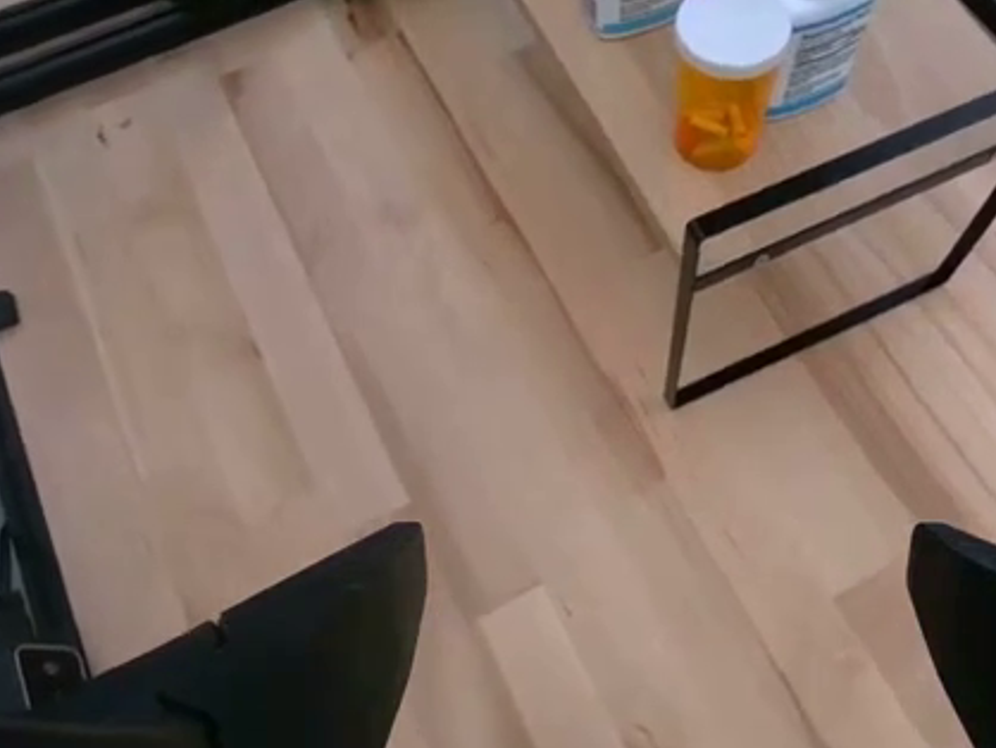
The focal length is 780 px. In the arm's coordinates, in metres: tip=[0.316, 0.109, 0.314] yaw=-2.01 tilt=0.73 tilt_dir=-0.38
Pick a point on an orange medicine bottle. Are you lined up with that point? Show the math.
Orange medicine bottle: pixel (739, 44)
Spot straight below the gripper: (654, 675)
Error right in the image ≈ 0.034 m
Error up in the image ≈ 0.220 m
Image right, in the arm's axes = (cos(yaw), sin(yaw)) = (cos(-2.01), sin(-2.01)) = (-0.425, -0.905)
Image up, in the arm's axes = (-sin(yaw), cos(yaw)) = (0.905, -0.425)
Move = error right × image right + error up × image up = 0.034 × (-0.425, -0.905) + 0.220 × (0.905, -0.425) = (0.185, -0.124) m
New position = tip + move = (0.316, 0.109) + (0.185, -0.124) = (0.501, -0.015) m
Length of the move = √(0.185² + (-0.124)²) = 0.223 m
Lined up (within 0.02 m)? 0.223 ≥ 0.02, so no
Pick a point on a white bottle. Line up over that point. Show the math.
White bottle: pixel (818, 60)
Spot straight below the gripper: (654, 675)
Error right in the image ≈ 0.073 m
Error up in the image ≈ 0.245 m
Image right, in the arm's axes = (cos(yaw), sin(yaw)) = (cos(-2.01), sin(-2.01)) = (-0.425, -0.905)
Image up, in the arm's axes = (-sin(yaw), cos(yaw)) = (0.905, -0.425)
Move = error right × image right + error up × image up = 0.073 × (-0.425, -0.905) + 0.245 × (0.905, -0.425) = (0.191, -0.170) m
New position = tip + move = (0.316, 0.109) + (0.191, -0.170) = (0.507, -0.061) m
Length of the move = √(0.191² + (-0.170)²) = 0.256 m
Lined up already (within 0.02 m)? 0.256 ≥ 0.02, so no
